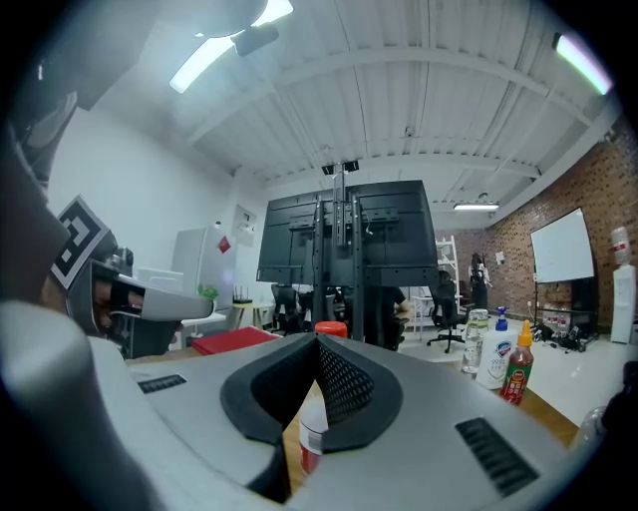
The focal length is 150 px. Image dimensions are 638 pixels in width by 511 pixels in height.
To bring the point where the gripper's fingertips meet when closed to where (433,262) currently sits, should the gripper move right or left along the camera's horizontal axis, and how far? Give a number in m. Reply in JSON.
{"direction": "right", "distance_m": 0.665}

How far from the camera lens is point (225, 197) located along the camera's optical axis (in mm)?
2214

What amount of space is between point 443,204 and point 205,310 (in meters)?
4.73

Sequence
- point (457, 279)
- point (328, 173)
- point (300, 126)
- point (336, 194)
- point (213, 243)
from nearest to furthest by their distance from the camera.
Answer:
point (336, 194)
point (328, 173)
point (213, 243)
point (300, 126)
point (457, 279)

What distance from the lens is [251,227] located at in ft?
8.27

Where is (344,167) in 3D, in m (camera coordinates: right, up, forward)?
(0.183, 0.620, 0.966)

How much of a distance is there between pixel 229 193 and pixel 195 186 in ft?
2.01

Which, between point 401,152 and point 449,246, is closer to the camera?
point 401,152

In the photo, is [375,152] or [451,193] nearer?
[375,152]

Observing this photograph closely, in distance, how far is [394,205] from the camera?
88.7 cm

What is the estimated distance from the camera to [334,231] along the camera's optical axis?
883mm

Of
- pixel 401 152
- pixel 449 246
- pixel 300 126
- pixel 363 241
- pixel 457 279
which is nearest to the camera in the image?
pixel 363 241

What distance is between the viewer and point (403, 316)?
5.075 ft

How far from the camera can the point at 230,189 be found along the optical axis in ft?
7.50

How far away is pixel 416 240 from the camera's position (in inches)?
31.66

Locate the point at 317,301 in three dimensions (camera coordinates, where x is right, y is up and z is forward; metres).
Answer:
(-0.005, -0.249, 0.785)

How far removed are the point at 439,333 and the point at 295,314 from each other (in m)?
2.84

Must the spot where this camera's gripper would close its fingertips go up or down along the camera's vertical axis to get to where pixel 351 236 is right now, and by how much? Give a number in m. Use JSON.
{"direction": "up", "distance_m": 0.169}

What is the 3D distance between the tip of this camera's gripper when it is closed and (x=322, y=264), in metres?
0.73

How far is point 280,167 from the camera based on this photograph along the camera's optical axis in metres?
2.49

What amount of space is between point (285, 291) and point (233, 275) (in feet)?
3.68

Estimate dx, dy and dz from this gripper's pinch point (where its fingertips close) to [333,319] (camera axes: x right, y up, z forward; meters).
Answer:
(0.216, -0.842, 1.883)

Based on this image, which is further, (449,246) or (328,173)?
(449,246)

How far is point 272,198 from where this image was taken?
10.216ft

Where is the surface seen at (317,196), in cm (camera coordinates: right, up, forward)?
(-0.6, 44.8, 109.9)

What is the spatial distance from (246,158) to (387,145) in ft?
7.55

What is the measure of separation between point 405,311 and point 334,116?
2561 mm
